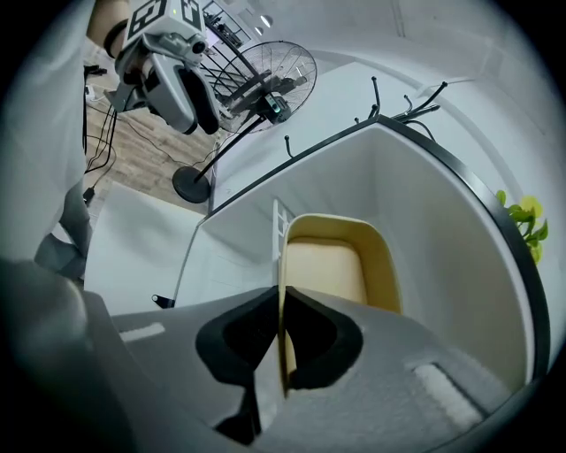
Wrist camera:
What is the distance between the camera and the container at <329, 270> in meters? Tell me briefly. 0.142 m from the camera.
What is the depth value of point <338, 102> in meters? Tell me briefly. It's about 0.783 m away.
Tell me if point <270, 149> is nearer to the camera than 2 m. Yes
